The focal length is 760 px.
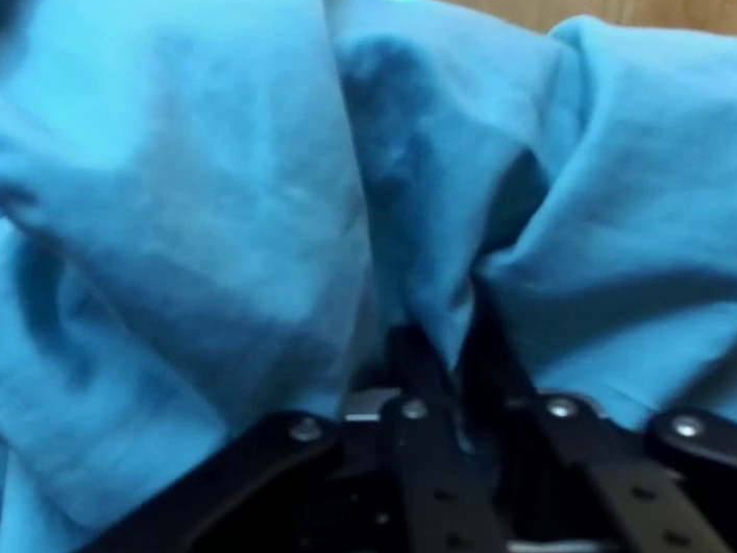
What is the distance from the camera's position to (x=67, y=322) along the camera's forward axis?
12.4 cm

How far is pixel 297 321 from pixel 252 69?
4.3 cm

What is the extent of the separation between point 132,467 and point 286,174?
0.053m

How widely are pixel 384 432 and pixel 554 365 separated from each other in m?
0.041

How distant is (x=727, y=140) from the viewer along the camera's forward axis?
5.52 inches

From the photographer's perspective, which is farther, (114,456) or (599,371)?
(599,371)

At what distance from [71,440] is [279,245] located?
4.5cm

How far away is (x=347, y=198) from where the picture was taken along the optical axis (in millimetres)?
129

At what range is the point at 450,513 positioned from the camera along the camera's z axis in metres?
0.094

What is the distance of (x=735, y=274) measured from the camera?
137 mm

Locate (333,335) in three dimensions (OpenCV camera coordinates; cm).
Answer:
(-0.6, 1.0, 12.5)

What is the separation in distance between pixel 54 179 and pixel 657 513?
0.092 meters

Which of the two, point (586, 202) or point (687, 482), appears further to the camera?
point (586, 202)

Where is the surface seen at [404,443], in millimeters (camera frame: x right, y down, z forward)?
(5, 25, 114)

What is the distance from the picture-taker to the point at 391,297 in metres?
0.149

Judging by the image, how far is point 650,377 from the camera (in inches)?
5.50

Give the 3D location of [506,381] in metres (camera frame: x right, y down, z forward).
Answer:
(0.025, 0.019, 0.143)

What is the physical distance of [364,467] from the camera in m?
0.121

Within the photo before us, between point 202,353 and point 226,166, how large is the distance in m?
0.030

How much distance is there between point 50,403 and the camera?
119 mm

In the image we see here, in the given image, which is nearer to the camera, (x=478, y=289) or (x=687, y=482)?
(x=687, y=482)
